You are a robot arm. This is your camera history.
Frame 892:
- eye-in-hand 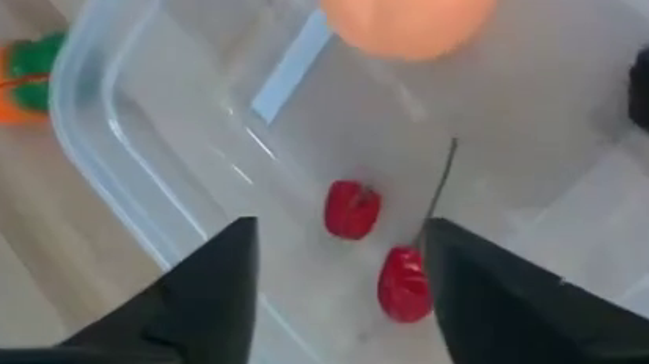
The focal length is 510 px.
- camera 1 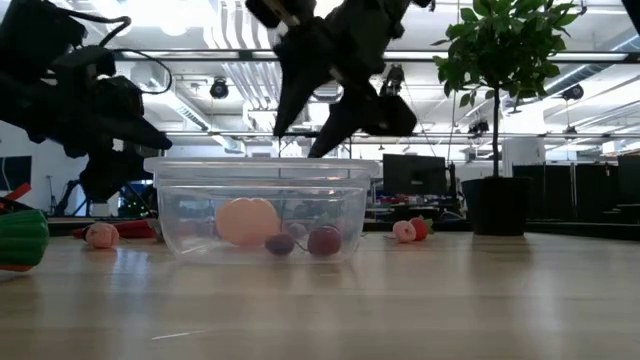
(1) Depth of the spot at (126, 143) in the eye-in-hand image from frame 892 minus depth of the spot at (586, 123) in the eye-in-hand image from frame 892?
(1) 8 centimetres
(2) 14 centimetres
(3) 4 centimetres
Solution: 1
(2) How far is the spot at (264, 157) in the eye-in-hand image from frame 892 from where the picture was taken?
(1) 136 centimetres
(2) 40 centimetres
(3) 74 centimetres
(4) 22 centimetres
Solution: 4
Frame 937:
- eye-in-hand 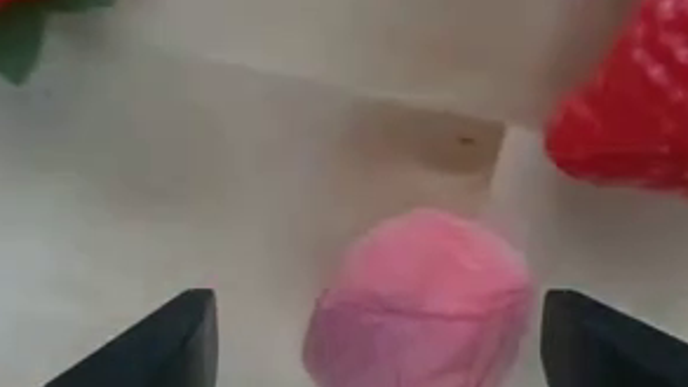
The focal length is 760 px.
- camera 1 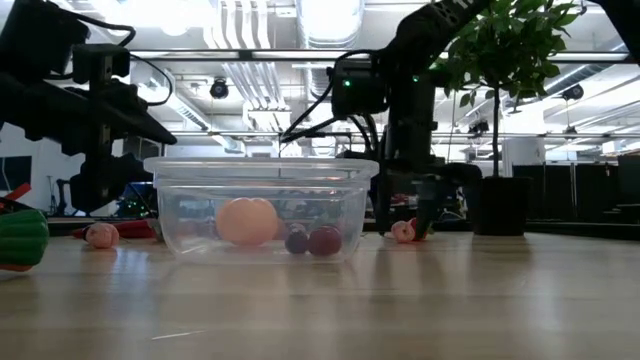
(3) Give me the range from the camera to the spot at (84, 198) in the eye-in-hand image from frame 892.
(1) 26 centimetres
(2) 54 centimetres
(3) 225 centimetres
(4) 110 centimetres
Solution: 1
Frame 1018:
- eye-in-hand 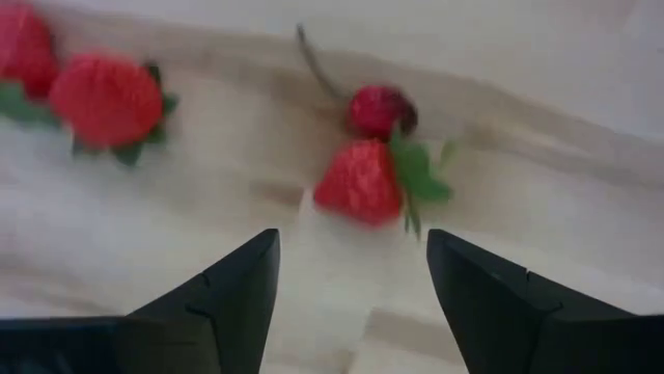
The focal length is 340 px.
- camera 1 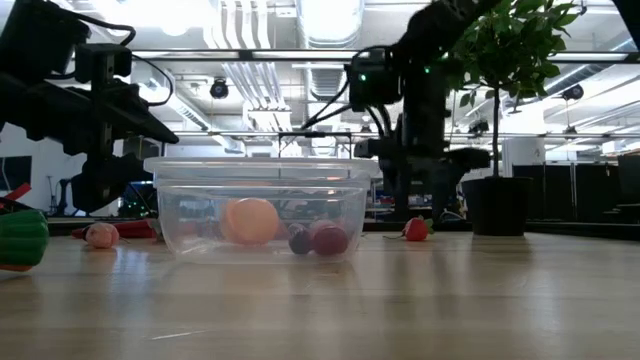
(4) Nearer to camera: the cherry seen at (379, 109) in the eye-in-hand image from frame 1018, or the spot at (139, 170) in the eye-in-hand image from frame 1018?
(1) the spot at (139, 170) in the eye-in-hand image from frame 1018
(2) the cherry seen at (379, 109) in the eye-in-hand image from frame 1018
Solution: 2
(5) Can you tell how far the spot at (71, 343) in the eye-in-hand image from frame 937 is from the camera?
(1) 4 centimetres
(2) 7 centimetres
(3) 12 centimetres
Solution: 3
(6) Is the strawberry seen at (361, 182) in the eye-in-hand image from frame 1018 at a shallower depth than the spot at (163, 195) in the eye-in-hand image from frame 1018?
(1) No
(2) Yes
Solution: 2
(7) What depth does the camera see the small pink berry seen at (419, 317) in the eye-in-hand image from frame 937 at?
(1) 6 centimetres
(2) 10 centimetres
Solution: 2
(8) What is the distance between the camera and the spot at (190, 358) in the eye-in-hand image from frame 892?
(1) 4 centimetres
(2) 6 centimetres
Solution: 2
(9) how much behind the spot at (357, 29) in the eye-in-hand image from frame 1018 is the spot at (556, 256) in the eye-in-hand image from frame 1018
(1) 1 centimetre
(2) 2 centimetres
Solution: 2
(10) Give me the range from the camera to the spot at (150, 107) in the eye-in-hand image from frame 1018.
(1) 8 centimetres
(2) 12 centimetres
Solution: 2
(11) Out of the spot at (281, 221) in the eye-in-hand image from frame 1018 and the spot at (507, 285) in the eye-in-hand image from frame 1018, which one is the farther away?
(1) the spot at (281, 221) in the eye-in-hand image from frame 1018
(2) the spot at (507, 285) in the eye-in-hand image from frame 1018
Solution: 1
